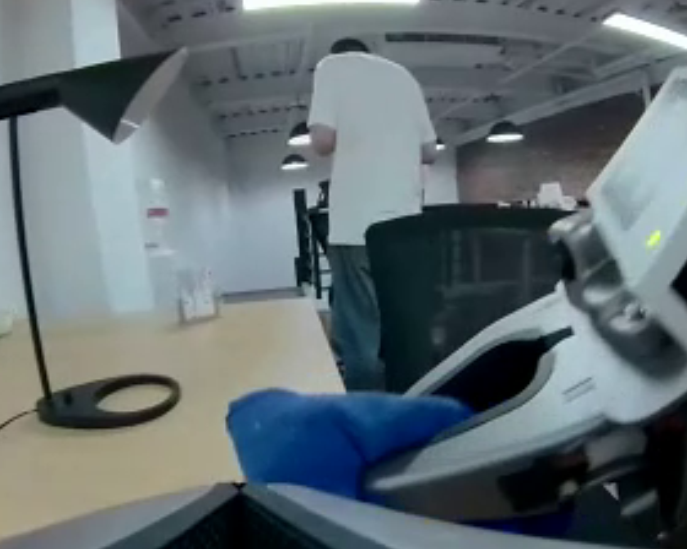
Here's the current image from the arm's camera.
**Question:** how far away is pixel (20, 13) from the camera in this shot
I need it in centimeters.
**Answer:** 102.1 centimeters.

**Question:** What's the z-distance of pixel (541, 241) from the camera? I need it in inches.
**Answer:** 30.4 inches.

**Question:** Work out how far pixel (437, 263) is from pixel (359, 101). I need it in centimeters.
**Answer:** 85.4 centimeters.

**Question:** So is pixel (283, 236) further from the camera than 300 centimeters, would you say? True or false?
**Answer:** True.

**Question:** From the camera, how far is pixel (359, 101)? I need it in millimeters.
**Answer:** 1336 millimeters.

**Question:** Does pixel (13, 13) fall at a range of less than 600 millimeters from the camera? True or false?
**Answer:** False.

